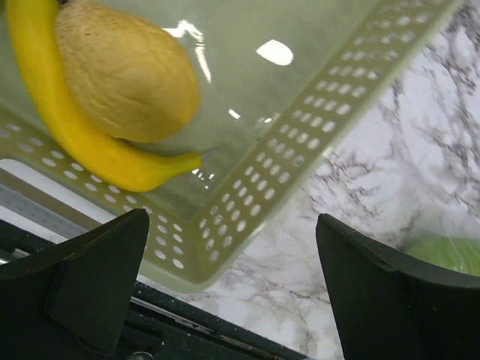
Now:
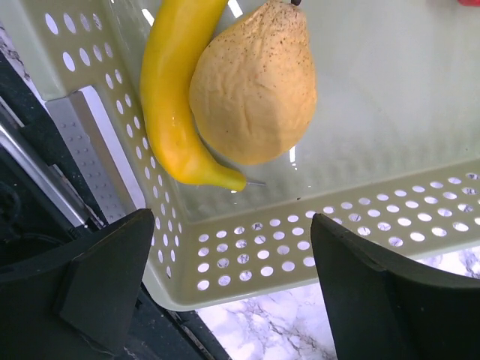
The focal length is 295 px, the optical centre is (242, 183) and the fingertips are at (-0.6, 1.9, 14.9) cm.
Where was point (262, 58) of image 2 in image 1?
[92, 57]
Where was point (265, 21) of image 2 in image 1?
[66, 37]
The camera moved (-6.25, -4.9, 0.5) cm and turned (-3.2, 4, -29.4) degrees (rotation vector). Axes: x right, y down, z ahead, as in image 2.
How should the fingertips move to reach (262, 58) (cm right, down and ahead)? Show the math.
Same point in image 1: (92, 57)
Lens distortion: small
Without the rotation = (92, 57) rotated by (3.2, -4, 29.4) degrees = (153, -34)
Shift in x = 153 - 262 = -109 px
Pixels from centre = 153 - 242 = -89 px
Depth = (focal length × move right - pixels from centre × move ahead) / shift = (295 × (-6.25) - (-89) × 0.5) / (-109) = (-1843.75 - (-44.5)) / (-109) = -1799.25 / (-109) = 16.5 cm
Right of the camera = (x - centre x) × depth / focal length = (262 - 242) × 16.5 / 295 = 1.1 cm
Down from the camera = (y - centre y) × depth / focal length = (58 - 183) × 16.5 / 295 = -7.0 cm
Offset = (right, down, depth) - fingertips = (1.1, -7.0, 16.5) - (-0.6, 1.9, 14.9) = (1.7, -8.9, 1.6) cm
Between the fingers? no
